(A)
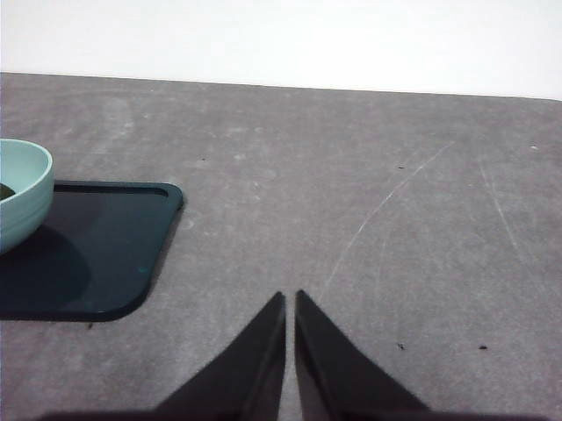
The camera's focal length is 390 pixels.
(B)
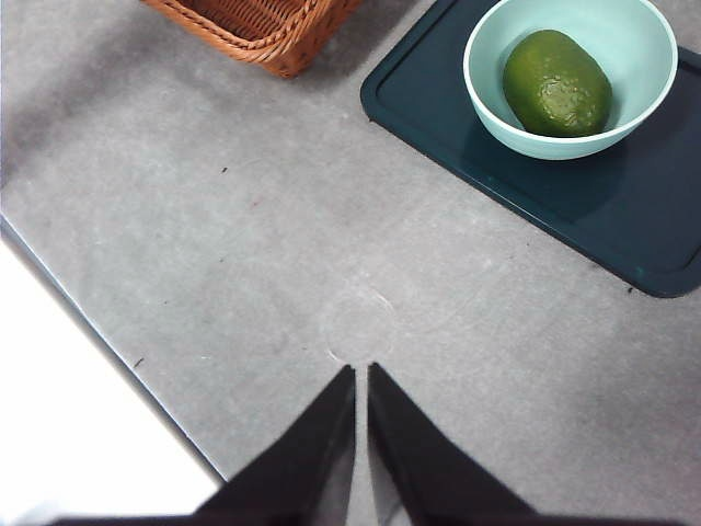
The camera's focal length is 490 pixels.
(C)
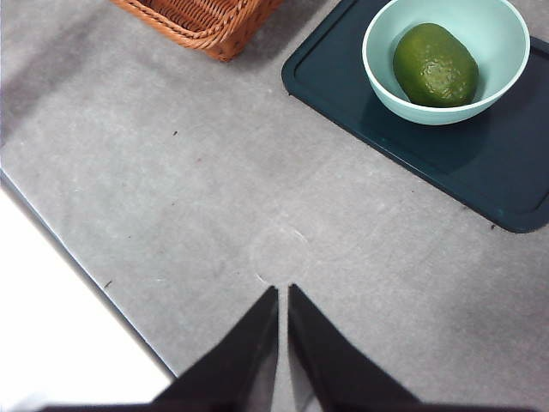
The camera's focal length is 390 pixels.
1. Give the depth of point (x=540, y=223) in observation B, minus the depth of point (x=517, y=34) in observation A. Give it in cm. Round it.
-31
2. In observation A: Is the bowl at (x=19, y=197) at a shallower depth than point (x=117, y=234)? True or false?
True.
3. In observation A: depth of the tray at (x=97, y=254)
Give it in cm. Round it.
30
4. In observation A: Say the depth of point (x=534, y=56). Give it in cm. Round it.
65
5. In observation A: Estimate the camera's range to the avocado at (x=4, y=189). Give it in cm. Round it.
29
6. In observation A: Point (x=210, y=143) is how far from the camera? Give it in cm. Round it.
48
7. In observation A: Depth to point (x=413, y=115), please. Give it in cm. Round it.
60
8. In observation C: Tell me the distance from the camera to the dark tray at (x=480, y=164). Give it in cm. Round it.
32
